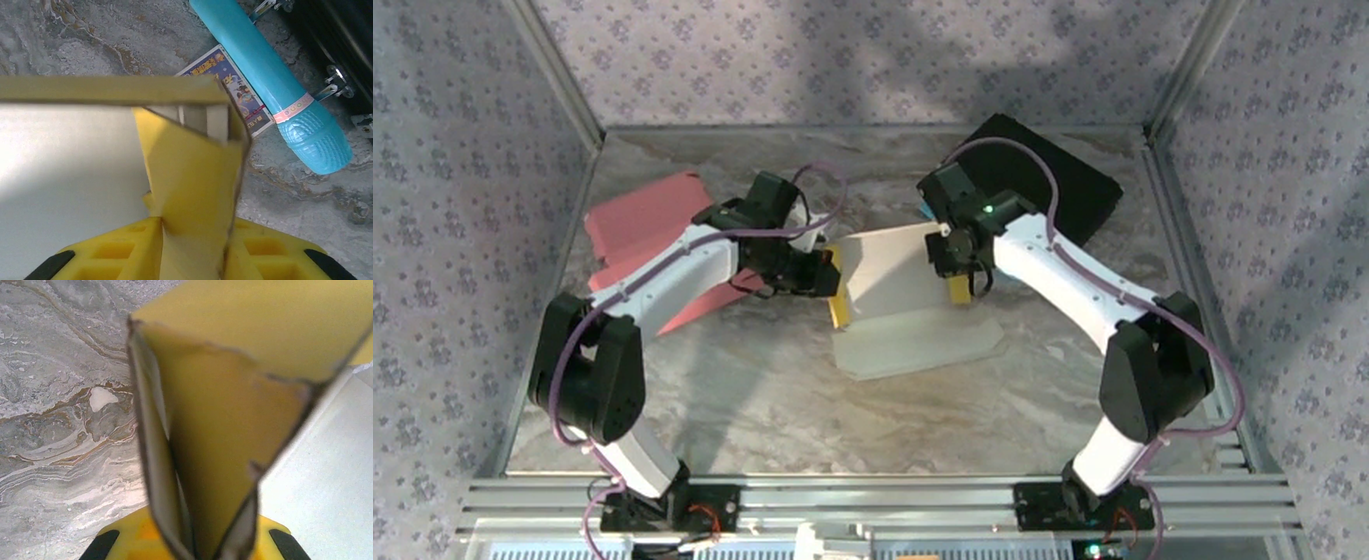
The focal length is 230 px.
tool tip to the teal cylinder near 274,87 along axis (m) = 0.127
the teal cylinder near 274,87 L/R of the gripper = right
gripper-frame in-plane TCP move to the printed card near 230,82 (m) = right: 0.039, up: 0.032
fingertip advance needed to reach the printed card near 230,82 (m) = 0.140
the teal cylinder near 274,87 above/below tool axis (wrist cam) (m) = up: 0.029
